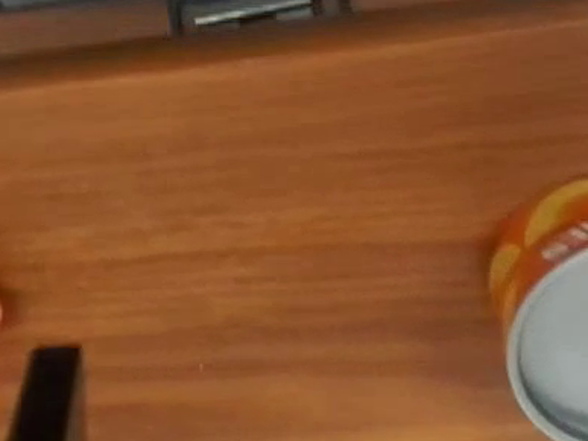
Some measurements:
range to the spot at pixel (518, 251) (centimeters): 34
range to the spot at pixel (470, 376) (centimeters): 38
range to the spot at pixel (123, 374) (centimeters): 39
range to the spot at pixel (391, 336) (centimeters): 38
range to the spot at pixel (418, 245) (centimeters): 37
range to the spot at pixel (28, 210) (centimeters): 37
